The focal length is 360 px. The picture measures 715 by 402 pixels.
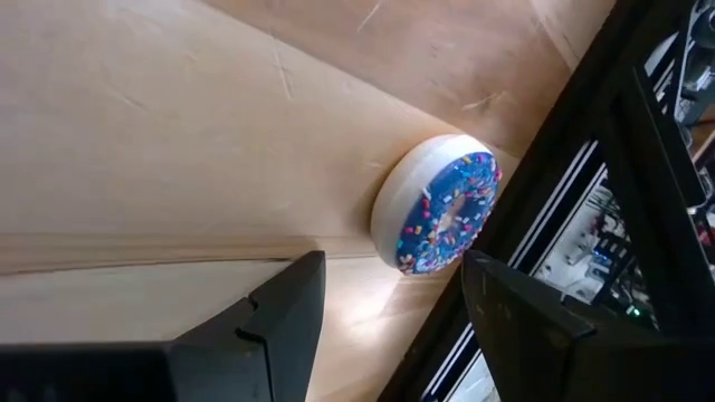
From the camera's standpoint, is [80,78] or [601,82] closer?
[80,78]

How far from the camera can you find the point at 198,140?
8.0cm

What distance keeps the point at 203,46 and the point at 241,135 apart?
0.021 meters

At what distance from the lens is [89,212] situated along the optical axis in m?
0.072

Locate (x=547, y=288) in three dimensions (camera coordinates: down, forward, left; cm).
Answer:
(1.9, 7.8, -4.0)

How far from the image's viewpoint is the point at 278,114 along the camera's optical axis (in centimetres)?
8.9

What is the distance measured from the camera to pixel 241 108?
8.3 centimetres

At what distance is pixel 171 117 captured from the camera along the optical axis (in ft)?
0.242

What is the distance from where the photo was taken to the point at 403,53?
0.331 feet

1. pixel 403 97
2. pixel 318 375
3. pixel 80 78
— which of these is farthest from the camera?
pixel 318 375

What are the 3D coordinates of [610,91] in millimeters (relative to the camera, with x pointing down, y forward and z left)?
(-50, 160, -111)

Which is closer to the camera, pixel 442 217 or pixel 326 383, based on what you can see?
pixel 442 217

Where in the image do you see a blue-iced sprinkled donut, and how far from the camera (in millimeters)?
(440, 207), 117 millimeters

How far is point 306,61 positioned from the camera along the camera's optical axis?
0.086 m

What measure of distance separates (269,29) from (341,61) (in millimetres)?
20

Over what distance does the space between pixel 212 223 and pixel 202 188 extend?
0.035 ft

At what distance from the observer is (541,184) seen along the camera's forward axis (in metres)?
0.183
